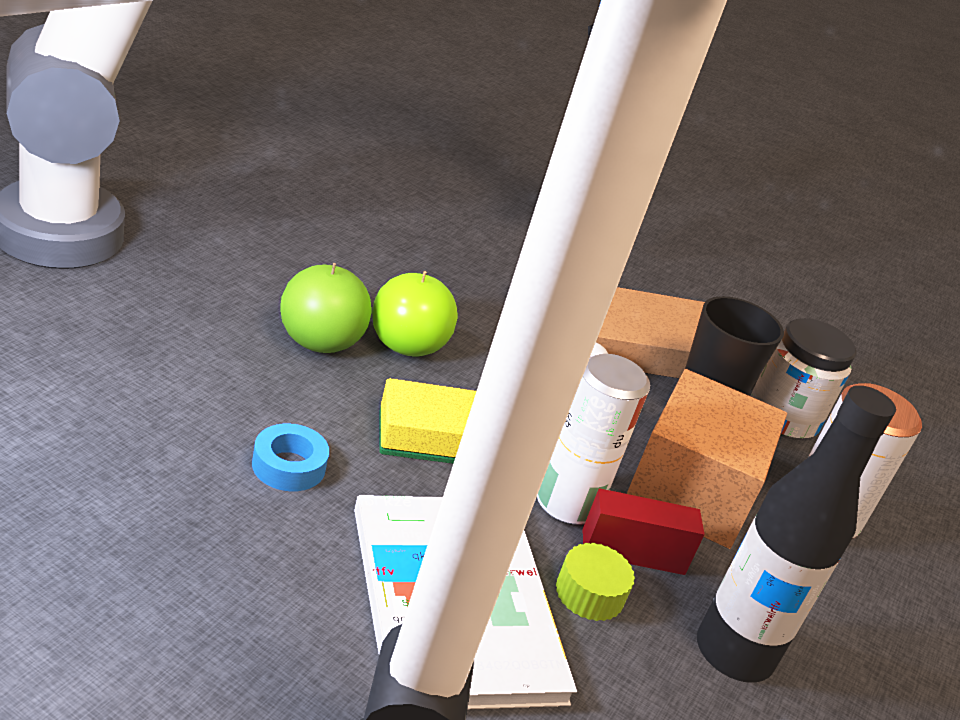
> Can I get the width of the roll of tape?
5.4 cm
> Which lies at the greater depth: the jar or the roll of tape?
the jar
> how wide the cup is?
6.7 cm
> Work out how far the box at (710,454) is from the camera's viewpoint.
86.6 cm
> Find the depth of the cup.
95.3 cm
